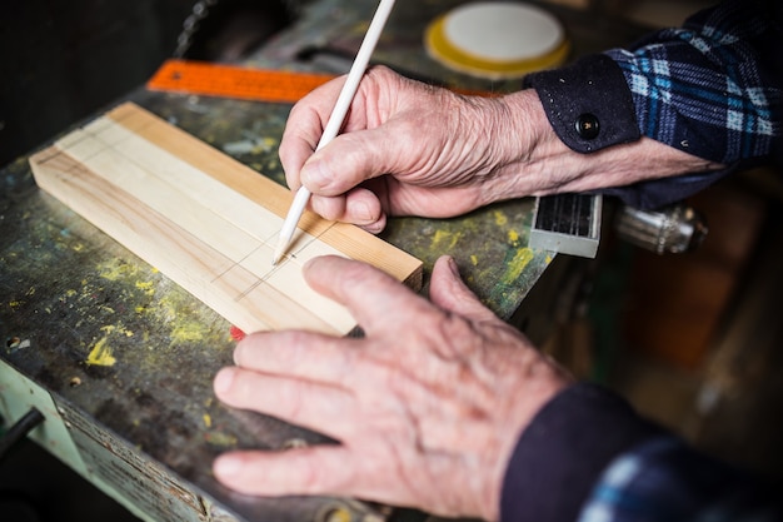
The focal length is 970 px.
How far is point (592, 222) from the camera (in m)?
0.548
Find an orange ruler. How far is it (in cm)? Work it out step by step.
Location: (244, 81)
Opposite edges: (151, 79), (494, 94)
Apparent size = √((494 - 151)² + (94 - 79)²) = 343 px
Actual size ≈ 23.3 cm
Depth = focal length · actual size / apparent size = 970 · 23.3 / 343 = 65.9 cm
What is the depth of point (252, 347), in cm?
45.7
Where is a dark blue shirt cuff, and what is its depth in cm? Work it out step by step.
Location: (588, 103)
Opposite edges: (533, 73), (638, 138)
Apparent size = √((638 - 533)² + (138 - 73)²) = 123 px
Actual size ≈ 6.9 cm
Depth = focal length · actual size / apparent size = 970 · 6.9 / 123 = 54.4 cm
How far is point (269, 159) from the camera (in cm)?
59.5
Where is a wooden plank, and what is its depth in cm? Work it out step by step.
Location: (207, 220)
Opposite edges: (53, 145), (417, 288)
Apparent size = √((417 - 53)² + (288 - 145)²) = 391 px
Actual size ≈ 21.0 cm
Depth = focal length · actual size / apparent size = 970 · 21.0 / 391 = 52.1 cm
